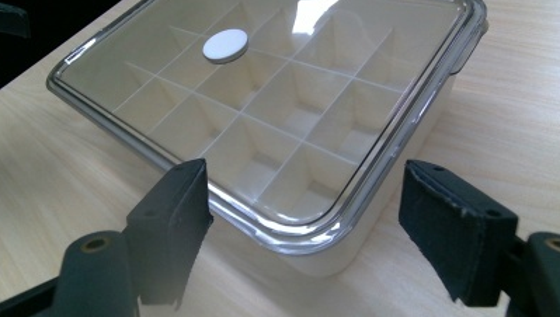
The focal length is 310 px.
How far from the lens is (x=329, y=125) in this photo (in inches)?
8.61

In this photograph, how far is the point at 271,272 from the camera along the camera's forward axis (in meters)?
0.203

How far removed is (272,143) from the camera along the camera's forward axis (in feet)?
0.748

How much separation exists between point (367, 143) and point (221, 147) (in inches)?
4.42

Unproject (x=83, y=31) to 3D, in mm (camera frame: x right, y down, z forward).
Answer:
(-331, -215, 509)

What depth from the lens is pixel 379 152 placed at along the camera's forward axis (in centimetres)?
14.2

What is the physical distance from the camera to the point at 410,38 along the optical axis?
0.237 metres

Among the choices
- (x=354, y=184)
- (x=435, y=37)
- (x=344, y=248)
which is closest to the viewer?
(x=354, y=184)

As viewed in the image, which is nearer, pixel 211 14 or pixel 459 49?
pixel 459 49

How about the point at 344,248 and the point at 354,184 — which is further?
the point at 344,248

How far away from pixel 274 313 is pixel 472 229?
0.152 meters

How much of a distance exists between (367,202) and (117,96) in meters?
0.277

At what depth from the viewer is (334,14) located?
0.868 feet

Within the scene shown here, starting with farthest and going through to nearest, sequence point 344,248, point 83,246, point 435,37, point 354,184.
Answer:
point 435,37 → point 344,248 → point 354,184 → point 83,246

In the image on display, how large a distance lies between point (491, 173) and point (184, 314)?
0.227 m

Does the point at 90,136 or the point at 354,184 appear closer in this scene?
the point at 354,184

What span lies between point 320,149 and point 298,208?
2.18 inches

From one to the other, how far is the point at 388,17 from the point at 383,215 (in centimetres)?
15.2

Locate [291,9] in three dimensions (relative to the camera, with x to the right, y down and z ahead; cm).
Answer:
(1.1, -14.2, 29.0)

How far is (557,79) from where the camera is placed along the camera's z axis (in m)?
0.235

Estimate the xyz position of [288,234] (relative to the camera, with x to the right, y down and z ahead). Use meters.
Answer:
(0.004, 0.033, 0.131)

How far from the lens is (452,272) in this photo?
7.6 centimetres

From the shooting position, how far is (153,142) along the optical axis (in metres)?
0.179
